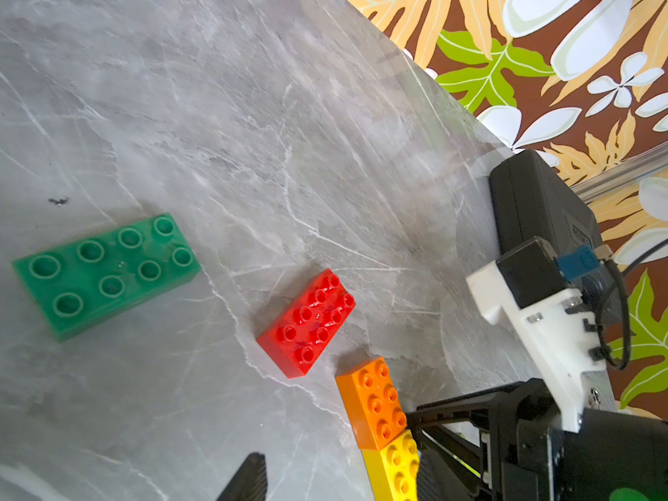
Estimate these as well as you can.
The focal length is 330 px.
Q1. For someone looking through this camera's viewfinder, is the lime green lego brick @ (x=93, y=277) on their right or left? Return JSON.
A1. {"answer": "left"}

Q2. When shrinking the frame from the left edge only, which survives the crop longest, the lime green lego brick @ (x=93, y=277) or the orange brick @ (x=367, y=390)? Return JSON.
A2. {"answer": "the orange brick"}

Q3. If the items were numbered upward starting from the bottom of the picture, which of the lime green lego brick @ (x=93, y=277) or the yellow brick @ (x=393, y=463) gets the larger number? Return JSON.
A3. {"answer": "the lime green lego brick"}

Q4. Assuming the lime green lego brick @ (x=93, y=277) and the yellow brick @ (x=393, y=463) were identical in real size, which would cover fewer pixels, the yellow brick @ (x=393, y=463) or the lime green lego brick @ (x=93, y=277)? Return JSON.
A4. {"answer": "the yellow brick"}

Q5. Suppose a depth sensor's output is colored so far things are bright and near things are dark. Which of the lime green lego brick @ (x=93, y=277) or the orange brick @ (x=367, y=390) shows up brighter? Return JSON.
A5. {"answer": "the orange brick"}

